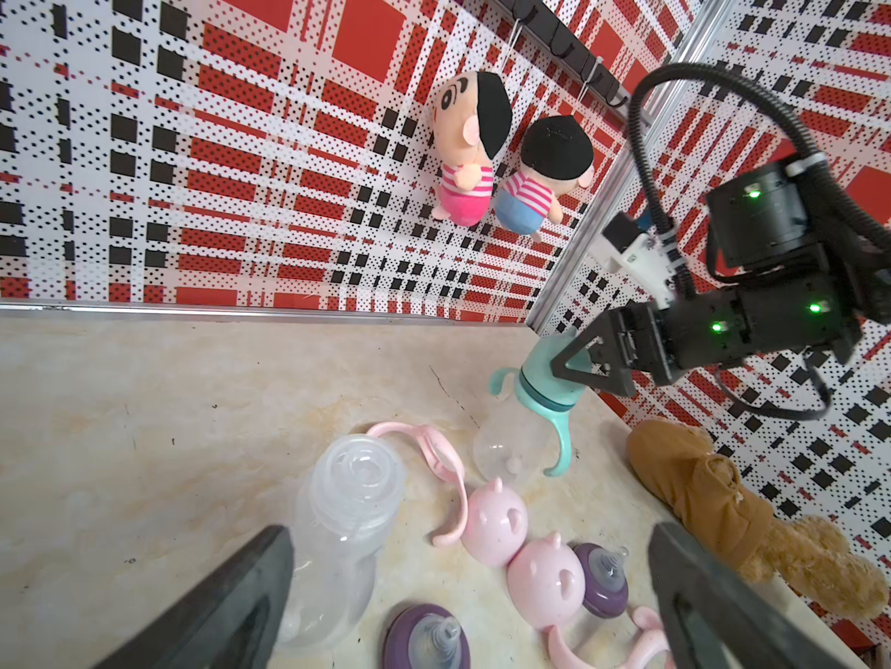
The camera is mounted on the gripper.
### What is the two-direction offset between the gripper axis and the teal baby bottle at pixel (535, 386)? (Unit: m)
0.071 metres to the right / 0.136 metres down.

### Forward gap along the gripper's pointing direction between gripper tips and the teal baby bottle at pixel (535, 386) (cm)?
26.2 centimetres.

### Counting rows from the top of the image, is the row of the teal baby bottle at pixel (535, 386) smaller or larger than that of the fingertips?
Smaller.

